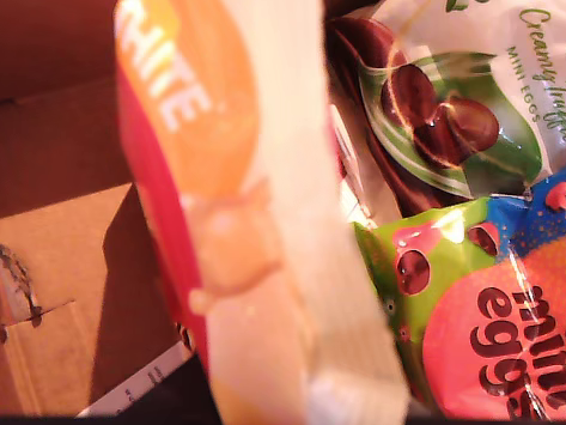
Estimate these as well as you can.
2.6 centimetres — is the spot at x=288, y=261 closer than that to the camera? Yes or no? no
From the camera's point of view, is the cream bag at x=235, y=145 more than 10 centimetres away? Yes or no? no
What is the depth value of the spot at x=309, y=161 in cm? ~6.3 centimetres
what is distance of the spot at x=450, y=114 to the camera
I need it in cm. ~19.5 centimetres
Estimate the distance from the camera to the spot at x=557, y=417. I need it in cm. ~15.9 centimetres
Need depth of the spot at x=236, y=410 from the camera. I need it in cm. ~6.9 centimetres
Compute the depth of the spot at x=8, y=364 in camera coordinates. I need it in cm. ~16.3 centimetres
